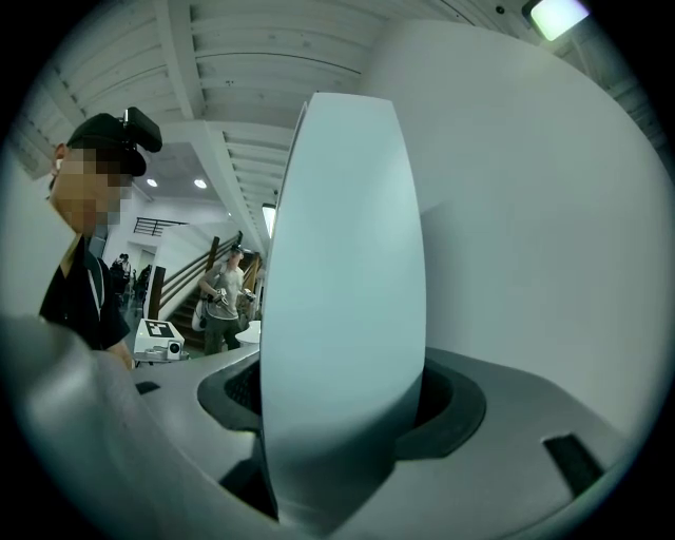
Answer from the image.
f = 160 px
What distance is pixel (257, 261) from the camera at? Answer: Roughly 456 cm
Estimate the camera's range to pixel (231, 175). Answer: Roughly 160 cm
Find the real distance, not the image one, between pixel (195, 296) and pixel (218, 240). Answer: Roughly 178 cm
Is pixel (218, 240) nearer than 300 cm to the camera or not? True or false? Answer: False
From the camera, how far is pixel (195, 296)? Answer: Roughly 334 cm
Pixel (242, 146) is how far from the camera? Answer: Roughly 130 cm
